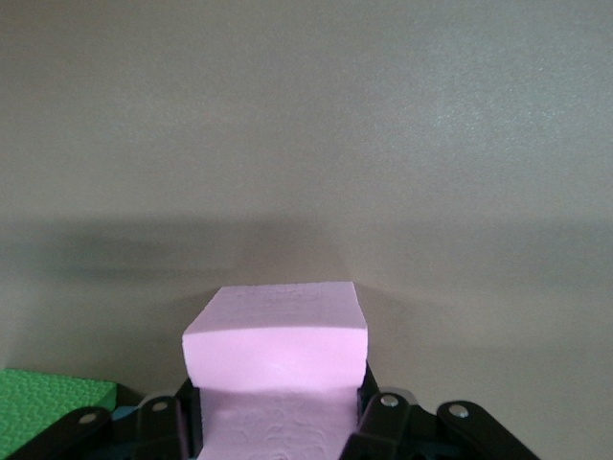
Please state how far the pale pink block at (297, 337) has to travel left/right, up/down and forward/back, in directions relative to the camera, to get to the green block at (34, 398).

Left: 12.6cm, down: 4.4cm, forward: 5.4cm

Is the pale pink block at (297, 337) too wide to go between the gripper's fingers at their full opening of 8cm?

No

